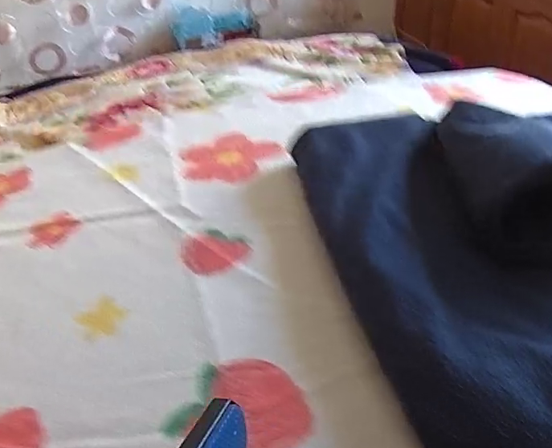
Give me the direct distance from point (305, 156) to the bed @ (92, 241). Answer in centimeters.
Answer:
approximately 13.6 centimeters
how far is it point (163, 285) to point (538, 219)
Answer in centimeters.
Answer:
approximately 18.5 centimeters
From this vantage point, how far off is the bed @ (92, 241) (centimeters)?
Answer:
approximately 26.9 centimeters
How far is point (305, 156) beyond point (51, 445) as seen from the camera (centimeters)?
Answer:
approximately 13.7 centimeters
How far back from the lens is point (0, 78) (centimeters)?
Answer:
approximately 176.7 centimeters
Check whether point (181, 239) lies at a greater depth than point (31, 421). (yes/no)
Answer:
yes
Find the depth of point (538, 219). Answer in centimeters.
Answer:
approximately 21.7 centimeters
